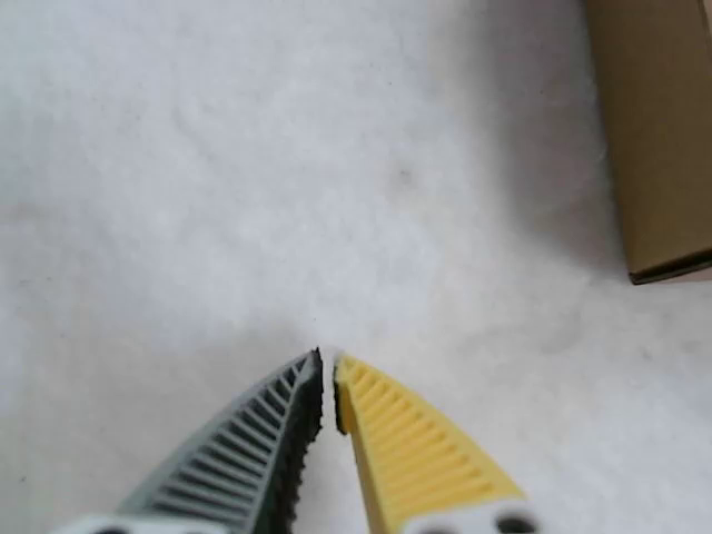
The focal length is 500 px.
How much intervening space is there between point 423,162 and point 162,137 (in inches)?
3.29

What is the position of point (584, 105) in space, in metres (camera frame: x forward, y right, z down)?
(0.157, 0.070, -0.051)

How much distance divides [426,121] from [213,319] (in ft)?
0.296

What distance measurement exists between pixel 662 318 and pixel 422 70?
0.345 feet

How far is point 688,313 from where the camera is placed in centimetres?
14.7

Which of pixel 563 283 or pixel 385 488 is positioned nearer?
pixel 385 488

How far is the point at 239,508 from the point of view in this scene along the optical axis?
80mm

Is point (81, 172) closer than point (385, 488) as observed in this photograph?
No

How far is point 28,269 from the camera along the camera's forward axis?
156mm

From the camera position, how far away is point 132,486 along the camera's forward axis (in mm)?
143

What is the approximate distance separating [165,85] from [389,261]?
0.308 feet

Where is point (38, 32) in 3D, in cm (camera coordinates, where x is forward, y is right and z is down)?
(17.0, -10.9, -8.0)

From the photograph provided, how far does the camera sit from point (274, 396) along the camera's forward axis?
109 mm

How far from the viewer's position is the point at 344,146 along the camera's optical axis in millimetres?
159

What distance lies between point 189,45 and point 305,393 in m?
0.124

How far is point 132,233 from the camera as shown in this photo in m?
0.157

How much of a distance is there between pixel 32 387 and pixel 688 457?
0.625 feet

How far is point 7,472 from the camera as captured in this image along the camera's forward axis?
0.479ft

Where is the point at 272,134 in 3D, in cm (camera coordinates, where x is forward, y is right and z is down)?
(16.1, -2.7, -4.3)

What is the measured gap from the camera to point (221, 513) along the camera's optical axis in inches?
3.07
